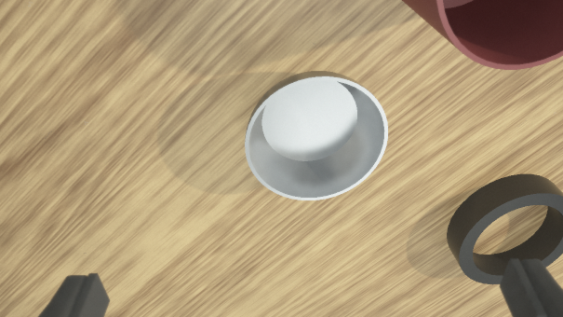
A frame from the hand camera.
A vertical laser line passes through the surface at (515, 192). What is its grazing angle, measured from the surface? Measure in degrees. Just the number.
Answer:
1
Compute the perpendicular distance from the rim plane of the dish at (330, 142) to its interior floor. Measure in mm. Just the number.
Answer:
27
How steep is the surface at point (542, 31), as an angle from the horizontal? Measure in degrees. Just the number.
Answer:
90
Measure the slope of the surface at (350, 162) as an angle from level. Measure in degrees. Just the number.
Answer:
67
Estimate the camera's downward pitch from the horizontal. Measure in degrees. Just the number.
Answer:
55
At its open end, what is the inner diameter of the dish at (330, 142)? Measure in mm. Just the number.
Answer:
80
